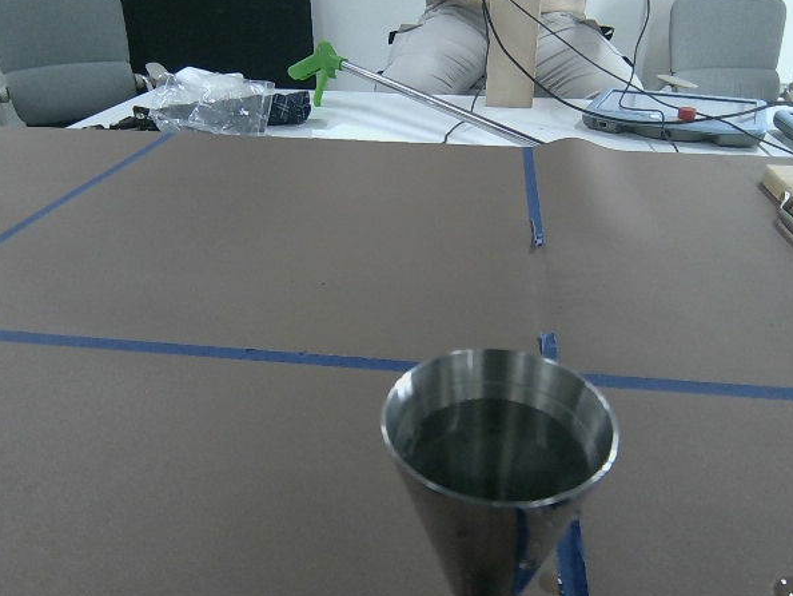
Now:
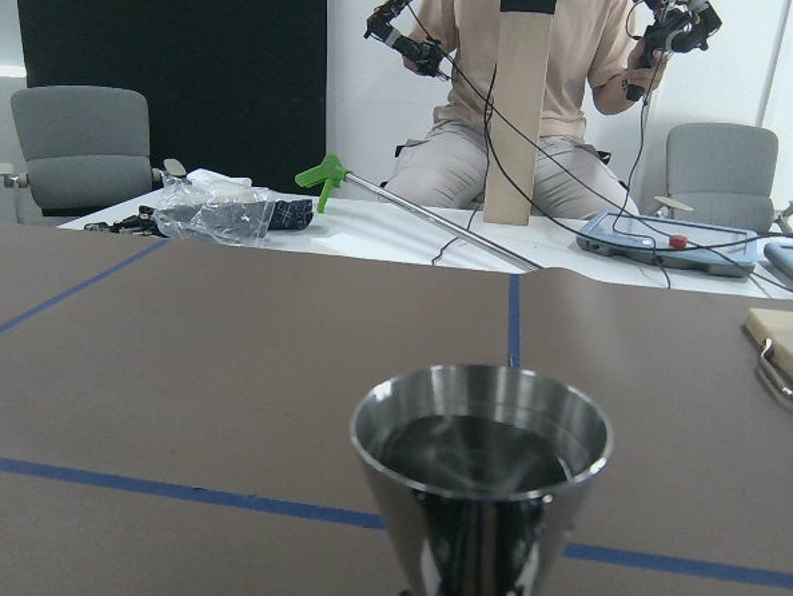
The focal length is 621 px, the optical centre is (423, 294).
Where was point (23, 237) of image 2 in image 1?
[25, 138]
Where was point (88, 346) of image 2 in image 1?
[115, 234]
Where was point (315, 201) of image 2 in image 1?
[311, 93]
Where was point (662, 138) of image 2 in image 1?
[666, 10]
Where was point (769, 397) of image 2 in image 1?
[789, 244]
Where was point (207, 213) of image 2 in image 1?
[204, 109]
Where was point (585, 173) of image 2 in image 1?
[588, 49]
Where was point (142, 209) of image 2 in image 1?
[136, 109]
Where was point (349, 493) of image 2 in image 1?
[393, 346]
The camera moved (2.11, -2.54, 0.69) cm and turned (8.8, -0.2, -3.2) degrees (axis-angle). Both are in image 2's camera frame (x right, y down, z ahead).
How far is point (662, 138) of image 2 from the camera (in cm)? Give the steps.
In image 1: (666, 10)
Lens distortion: small
Without the rotation = (666, 10) rotated by (-8.8, 0.2, 3.2) degrees = (668, 131)
Shift in y = 131 − 138 = -7 px, too small to triangulate
Depth by eye ≈ 242.6 cm
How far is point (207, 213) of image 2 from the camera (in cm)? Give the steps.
In image 1: (204, 109)
Lens distortion: small
Without the rotation = (204, 109) rotated by (-8.8, 0.2, 3.2) degrees = (222, 198)
Shift in x = 222 − 207 = 15 px
Pixels from centre = 222 − 423 = -201 px
Depth = (focal length × move right − pixels from centre × move ahead) ÷ shift = (621 × 2.11 − (-201) × 0.69) ÷ 15 = (1310.31 − (-138.69)) ÷ 15 = 1449 ÷ 15 = 96.6 cm
